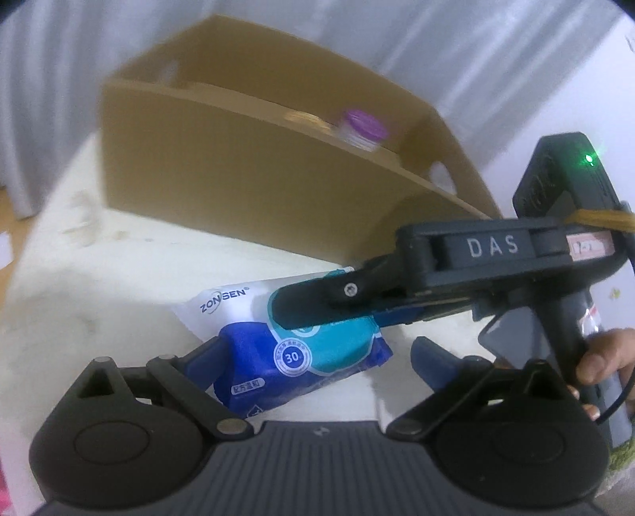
Using depth, how far is the spot at pixel (x=543, y=376) from the big brown cardboard box at (x=246, y=174)?
A: 0.378 m
B: 0.199 m
C: 0.719 m

B

Which object, the big brown cardboard box at (x=246, y=174) or the spot at pixel (x=175, y=393), has more distance to the camera?
A: the spot at pixel (x=175, y=393)
B: the big brown cardboard box at (x=246, y=174)

B

Estimate the extra distance from the camera to the spot at pixel (x=242, y=115) compared with the spot at pixel (x=158, y=362).
A: 0.043 m
B: 0.071 m
C: 0.027 m

B

Need depth of the spot at pixel (x=95, y=377) from the camera.
A: 0.119 m
B: 0.069 m
C: 0.203 m

B

What depth does the camera see the spot at pixel (x=543, y=376) at?
A: 0.069 m
B: 0.184 m
C: 0.113 m

A

